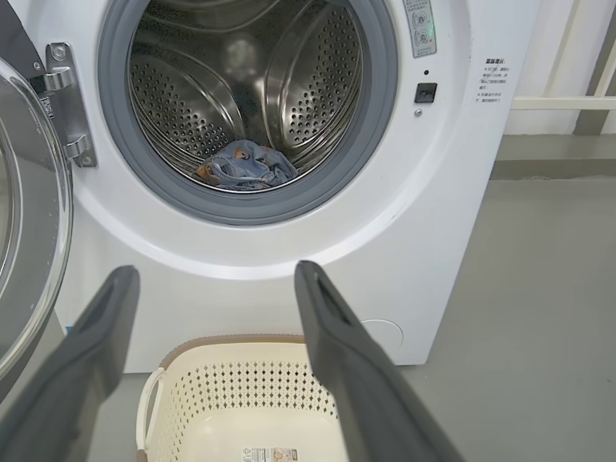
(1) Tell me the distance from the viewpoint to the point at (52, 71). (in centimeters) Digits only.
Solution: 33.6
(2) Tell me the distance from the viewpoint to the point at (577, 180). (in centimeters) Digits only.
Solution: 134.4
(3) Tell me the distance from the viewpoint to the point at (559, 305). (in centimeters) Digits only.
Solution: 83.4
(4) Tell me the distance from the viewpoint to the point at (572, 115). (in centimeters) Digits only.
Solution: 144.6
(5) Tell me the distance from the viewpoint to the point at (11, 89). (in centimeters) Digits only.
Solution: 21.0
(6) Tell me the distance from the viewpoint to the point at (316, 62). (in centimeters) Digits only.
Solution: 66.6
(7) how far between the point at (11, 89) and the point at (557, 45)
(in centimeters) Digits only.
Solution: 144.0
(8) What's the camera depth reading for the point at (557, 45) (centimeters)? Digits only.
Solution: 123.5
